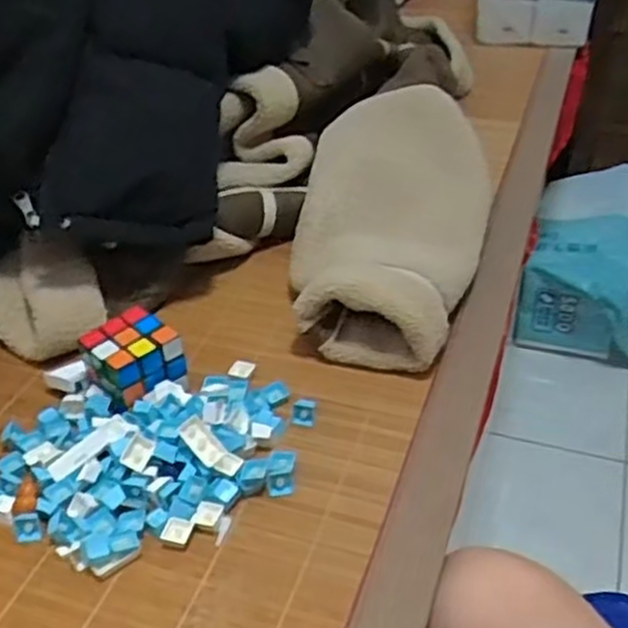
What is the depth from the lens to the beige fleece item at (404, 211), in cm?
76.2
